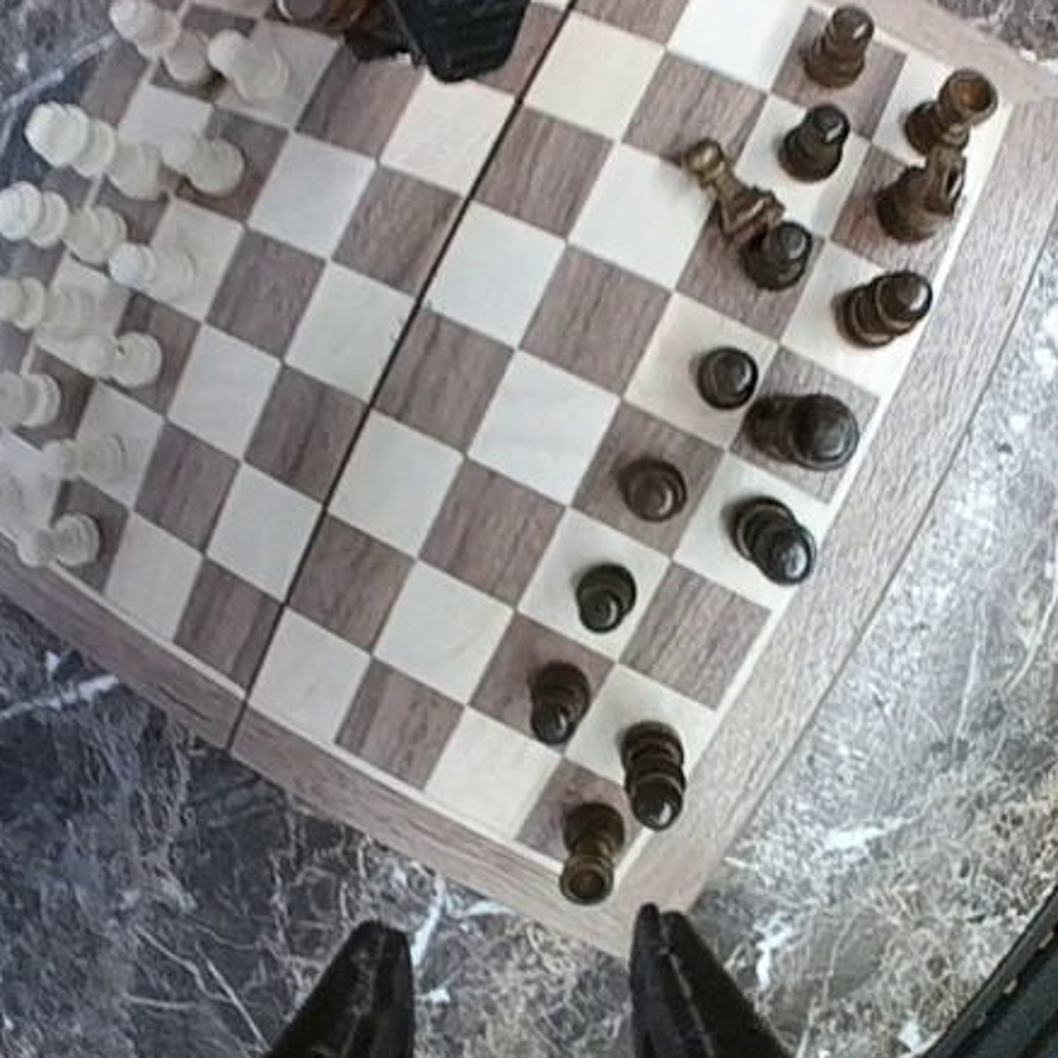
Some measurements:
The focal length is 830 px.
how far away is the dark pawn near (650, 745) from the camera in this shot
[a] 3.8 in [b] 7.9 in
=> b
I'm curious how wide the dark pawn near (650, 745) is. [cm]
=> 1.4 cm
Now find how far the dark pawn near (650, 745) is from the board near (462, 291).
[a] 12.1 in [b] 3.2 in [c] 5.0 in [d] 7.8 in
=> c
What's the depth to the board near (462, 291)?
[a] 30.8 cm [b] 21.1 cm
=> b
